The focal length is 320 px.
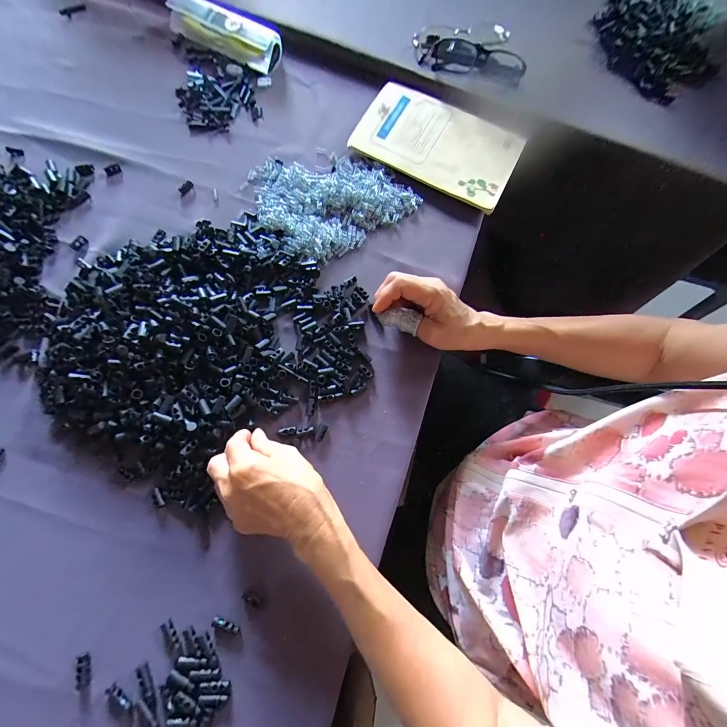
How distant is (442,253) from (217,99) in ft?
1.20

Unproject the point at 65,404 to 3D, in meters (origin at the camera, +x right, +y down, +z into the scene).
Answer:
(-0.288, 0.040, 0.314)

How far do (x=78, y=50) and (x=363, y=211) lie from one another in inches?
19.11

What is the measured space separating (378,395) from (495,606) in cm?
22.8

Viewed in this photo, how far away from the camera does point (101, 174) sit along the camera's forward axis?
40.3 cm

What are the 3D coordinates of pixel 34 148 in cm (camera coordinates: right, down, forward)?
(-40.9, -26.7, 40.3)

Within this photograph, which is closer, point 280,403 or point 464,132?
point 280,403

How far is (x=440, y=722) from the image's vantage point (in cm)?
22.4

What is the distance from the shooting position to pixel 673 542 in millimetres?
185

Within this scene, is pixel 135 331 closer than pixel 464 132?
Yes

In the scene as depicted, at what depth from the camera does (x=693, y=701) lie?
0.12 metres

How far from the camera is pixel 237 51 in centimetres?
45.5

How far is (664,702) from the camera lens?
14.9cm

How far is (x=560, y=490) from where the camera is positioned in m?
0.29

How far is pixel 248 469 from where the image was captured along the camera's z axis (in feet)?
0.84

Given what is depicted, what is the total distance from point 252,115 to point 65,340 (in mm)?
369

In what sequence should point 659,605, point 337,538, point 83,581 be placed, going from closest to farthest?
point 659,605
point 337,538
point 83,581

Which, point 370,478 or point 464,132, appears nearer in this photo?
point 370,478

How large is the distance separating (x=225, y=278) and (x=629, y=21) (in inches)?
28.21

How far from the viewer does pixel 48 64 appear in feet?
1.49

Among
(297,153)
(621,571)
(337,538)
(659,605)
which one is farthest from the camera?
(297,153)

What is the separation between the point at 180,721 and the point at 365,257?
47.6 cm

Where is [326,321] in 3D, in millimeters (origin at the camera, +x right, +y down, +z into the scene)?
(-42, -48, 368)
